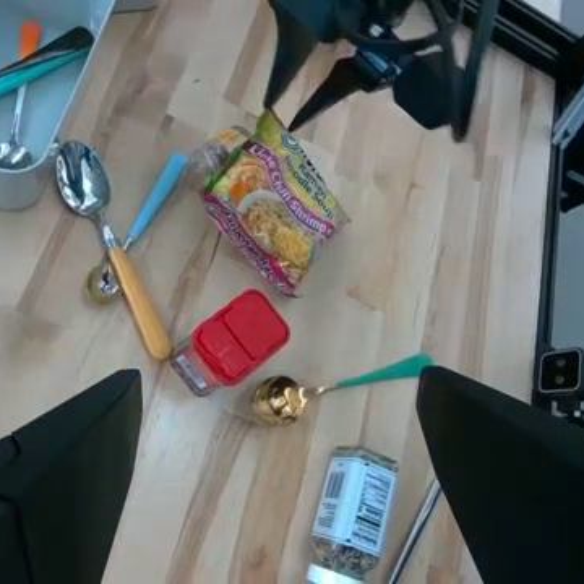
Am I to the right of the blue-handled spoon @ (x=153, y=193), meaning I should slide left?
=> Yes
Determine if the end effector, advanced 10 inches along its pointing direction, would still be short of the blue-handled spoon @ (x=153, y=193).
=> Yes
